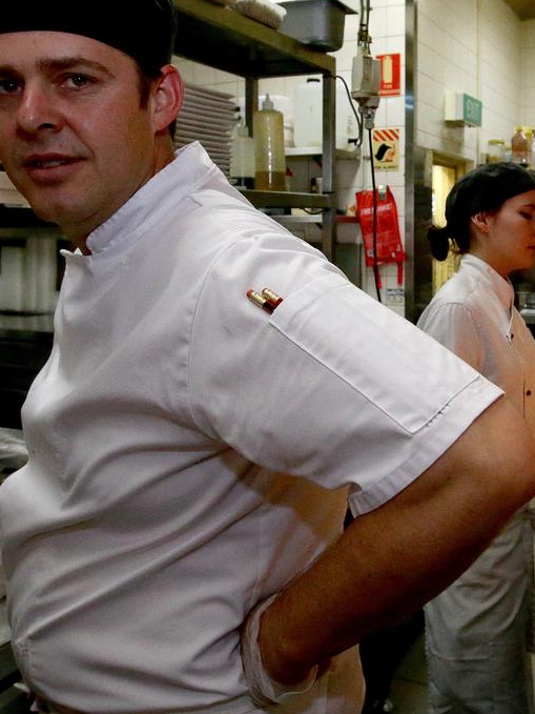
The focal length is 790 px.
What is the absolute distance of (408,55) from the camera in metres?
4.45

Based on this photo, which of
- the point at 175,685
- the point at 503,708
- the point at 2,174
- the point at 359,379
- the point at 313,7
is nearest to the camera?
the point at 359,379

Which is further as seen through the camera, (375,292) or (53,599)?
(375,292)

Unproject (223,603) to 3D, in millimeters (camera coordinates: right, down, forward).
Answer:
(-57, 320, 1040)

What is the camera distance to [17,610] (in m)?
1.19

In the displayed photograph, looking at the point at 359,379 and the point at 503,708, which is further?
the point at 503,708

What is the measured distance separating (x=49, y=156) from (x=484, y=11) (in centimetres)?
576

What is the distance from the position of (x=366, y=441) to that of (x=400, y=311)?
3.91 m

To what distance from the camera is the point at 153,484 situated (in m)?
1.00

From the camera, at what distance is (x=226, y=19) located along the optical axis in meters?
2.36

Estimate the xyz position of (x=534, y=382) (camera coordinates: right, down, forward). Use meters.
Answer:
(0.78, 0.07, 2.31)

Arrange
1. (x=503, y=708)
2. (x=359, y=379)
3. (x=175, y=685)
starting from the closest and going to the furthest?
1. (x=359, y=379)
2. (x=175, y=685)
3. (x=503, y=708)

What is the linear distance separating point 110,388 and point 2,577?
0.87m

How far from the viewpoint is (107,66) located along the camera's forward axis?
1.06m

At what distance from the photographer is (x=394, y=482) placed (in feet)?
2.72

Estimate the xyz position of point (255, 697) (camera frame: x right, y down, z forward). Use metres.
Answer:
(-0.02, 0.45, 1.06)

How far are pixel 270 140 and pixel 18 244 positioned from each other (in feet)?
3.42

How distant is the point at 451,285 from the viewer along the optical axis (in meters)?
2.25

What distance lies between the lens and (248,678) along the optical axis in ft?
3.45

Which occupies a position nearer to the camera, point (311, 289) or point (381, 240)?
point (311, 289)

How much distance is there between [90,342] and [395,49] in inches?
155

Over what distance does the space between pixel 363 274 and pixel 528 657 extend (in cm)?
283

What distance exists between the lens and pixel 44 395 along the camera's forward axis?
3.78 feet
